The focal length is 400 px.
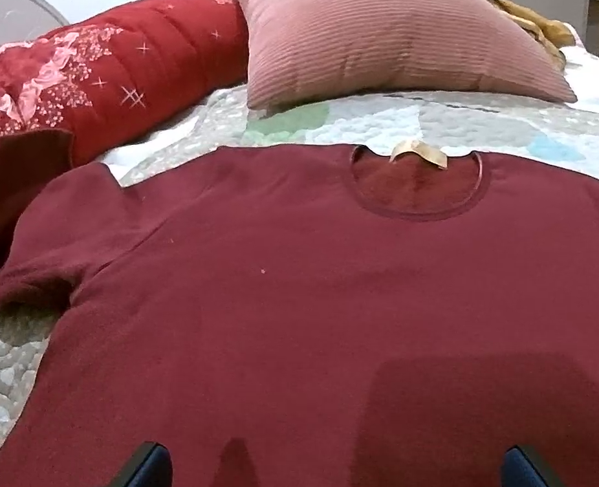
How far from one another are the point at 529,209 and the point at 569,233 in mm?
32

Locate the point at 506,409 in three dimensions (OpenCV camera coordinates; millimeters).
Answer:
(76, 57, 122)

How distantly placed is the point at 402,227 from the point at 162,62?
1.347 ft

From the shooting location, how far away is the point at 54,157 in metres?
0.342

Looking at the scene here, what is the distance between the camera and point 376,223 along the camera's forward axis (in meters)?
0.236

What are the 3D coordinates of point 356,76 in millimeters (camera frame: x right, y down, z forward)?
(56, -181, 399)

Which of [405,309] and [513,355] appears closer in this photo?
[513,355]

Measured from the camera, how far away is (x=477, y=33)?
15.45 inches

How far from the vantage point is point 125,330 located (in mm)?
195

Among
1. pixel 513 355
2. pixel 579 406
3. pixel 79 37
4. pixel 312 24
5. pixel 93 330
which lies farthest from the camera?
pixel 79 37

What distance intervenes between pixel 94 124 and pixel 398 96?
13.08 inches

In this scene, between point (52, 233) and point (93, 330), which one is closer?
point (93, 330)

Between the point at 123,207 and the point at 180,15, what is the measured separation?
1.319ft

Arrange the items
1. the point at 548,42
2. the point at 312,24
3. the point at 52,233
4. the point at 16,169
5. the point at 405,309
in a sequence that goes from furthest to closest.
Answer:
the point at 548,42
the point at 312,24
the point at 16,169
the point at 52,233
the point at 405,309

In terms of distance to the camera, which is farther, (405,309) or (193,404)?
(405,309)

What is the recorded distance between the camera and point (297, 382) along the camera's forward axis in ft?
0.503

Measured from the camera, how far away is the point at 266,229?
246 millimetres

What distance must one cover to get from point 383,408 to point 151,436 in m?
0.095

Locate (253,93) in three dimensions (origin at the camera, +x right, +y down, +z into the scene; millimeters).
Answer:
(-46, -150, 375)

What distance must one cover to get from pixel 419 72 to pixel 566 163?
19.9 centimetres

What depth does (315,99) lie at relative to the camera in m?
0.411

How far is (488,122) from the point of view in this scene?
1.147ft

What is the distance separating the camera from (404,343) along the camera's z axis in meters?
0.160
